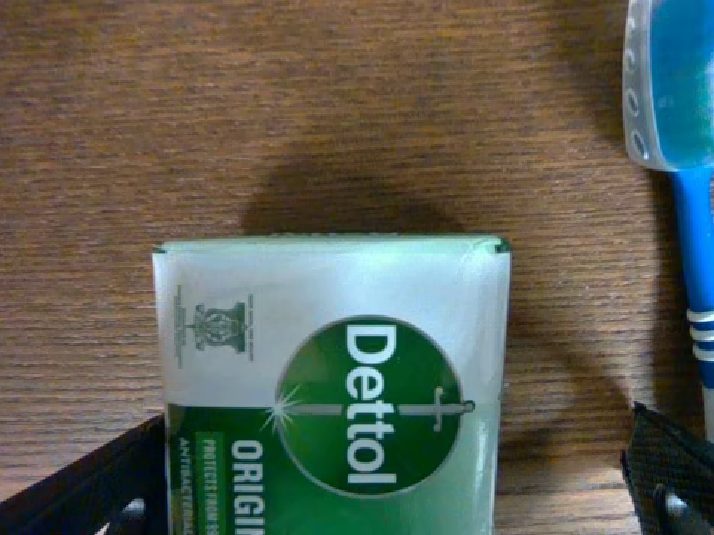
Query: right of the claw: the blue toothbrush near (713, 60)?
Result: Yes.
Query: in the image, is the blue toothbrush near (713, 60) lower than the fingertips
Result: No.
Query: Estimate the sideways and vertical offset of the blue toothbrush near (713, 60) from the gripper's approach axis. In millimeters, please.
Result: Right by 47 millimeters and up by 69 millimeters.
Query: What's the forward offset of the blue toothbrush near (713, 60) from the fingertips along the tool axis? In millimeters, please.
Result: 7 millimeters.
